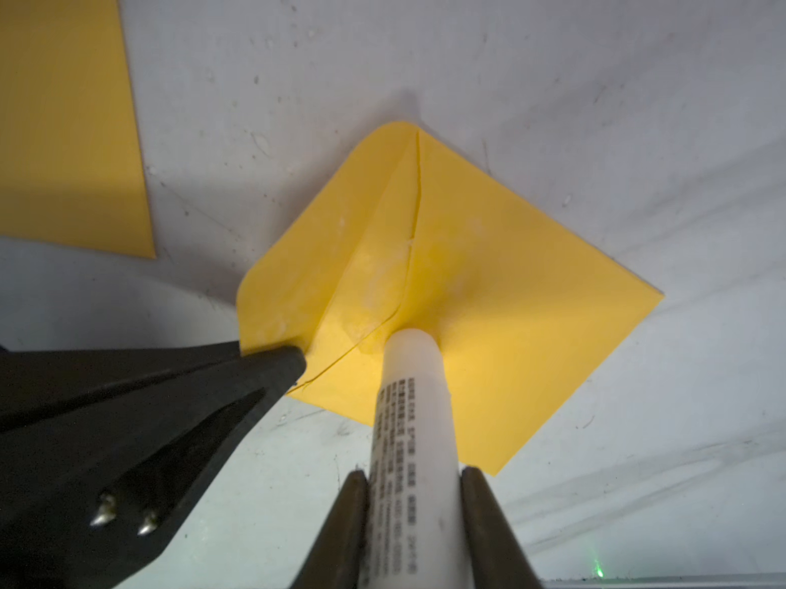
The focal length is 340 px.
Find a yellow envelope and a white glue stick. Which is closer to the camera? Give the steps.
Yellow envelope: pixel (415, 246), depth ≈ 11.8 cm
White glue stick: pixel (415, 546), depth ≈ 6.8 cm
Compare the depths: 6.8 < 11.8
Answer: white glue stick
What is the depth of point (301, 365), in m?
0.13
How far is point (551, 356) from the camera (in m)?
0.14
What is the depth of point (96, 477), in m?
0.08
